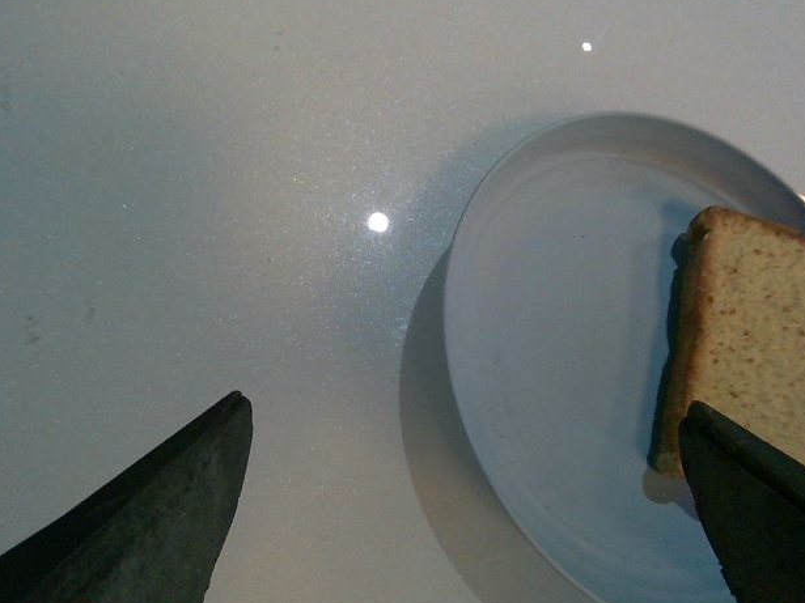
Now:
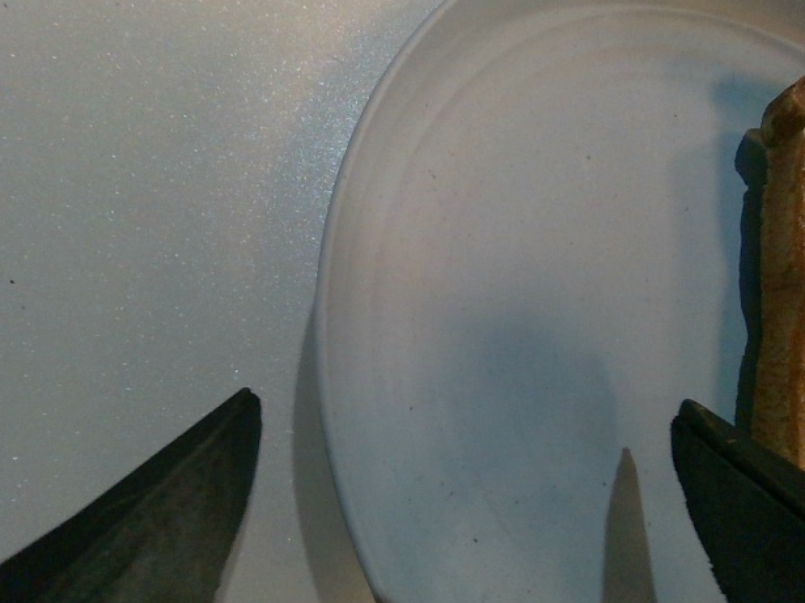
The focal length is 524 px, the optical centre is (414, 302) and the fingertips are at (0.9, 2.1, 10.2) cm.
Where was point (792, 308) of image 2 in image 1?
[690, 334]
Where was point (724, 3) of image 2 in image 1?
[668, 159]
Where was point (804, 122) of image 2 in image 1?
[706, 232]
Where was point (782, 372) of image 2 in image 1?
[682, 368]
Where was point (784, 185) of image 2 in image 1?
[693, 266]
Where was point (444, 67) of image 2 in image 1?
[506, 179]
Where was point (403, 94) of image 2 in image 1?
[488, 189]
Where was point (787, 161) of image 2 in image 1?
[696, 253]
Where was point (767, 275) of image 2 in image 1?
[681, 317]
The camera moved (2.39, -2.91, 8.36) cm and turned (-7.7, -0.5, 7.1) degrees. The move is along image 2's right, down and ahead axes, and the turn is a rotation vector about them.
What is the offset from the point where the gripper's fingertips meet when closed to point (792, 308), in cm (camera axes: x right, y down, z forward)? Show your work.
Match in image 1: (690, 334)
Lens distortion: small
Without the rotation = (690, 334) rotated by (7.7, 0.5, -7.1) degrees = (695, 229)
Shift in x = 695 - 792 = -97 px
Pixels from centre = 695 - 414 = 281 px
Depth = (focal length * move right - pixels from centre * move ahead) / shift = (524 * 2.39 - 281 * 8.36) / (-97) = (1252.36 - 2349.16) / (-97) = -1096.8 / (-97) = 11.3 cm
Right of the camera ~ 8.3 cm
Down from the camera ~ 0.1 cm
Offset = (right, down, depth) - fingertips = (8.3, 0.1, 11.3) - (0.9, 2.1, 10.2) = (7.4, -2.0, 1.1) cm
Between the fingers? no
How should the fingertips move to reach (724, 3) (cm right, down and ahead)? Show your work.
Match in image 1: (668, 159)
Lens distortion: small
Without the rotation = (668, 159) rotated by (7.7, 0.5, -7.1) degrees = (662, 46)
Shift in x = 662 - 724 = -62 px
Pixels from centre = 662 - 414 = 248 px
Depth = (focal length * move right - pixels from centre * move ahead) / shift = (524 * 2.39 - 248 * 8.36) / (-62) = (1252.36 - 2073.28) / (-62) = -820.92 / (-62) = 13.2 cm
Right of the camera = (x - centre x) * depth / focal length = (724 - 414) * 13.2 / 524 = 7.8 cm
Down from the camera = (y - centre y) * depth / focal length = (3 - 302) * 13.2 / 524 = -7.5 cm
Offset = (right, down, depth) - fingertips = (7.8, -7.5, 13.2) - (0.9, 2.1, 10.2) = (6.9, -9.6, 3.0) cm
Between the fingers? no
